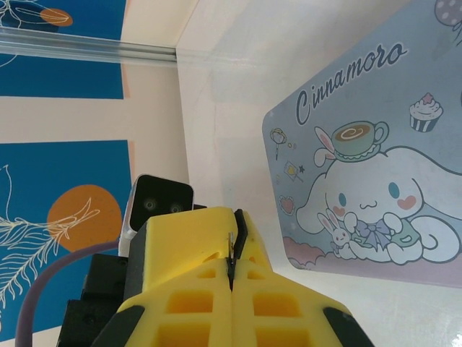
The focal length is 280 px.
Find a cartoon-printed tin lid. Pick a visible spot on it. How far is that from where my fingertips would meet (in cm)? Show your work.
Where the fingertips would meet: at (233, 275), depth ≈ 9.4 cm
Cartoon-printed tin lid: at (363, 144), depth ≈ 15.6 cm
Forward = object depth − fingertip depth = 15.6 − 9.4 = 6.2 cm
Right of the fingertips ≈ 7.3 cm
Down from the fingertips ≈ -5.0 cm
Straight-line distance = √(forward² + right² + down²) = √(6.2² + 7.3² + (-5.0)²) = 10.8 cm
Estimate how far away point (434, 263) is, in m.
0.128
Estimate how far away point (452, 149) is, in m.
0.118
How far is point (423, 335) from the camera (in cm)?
20.8
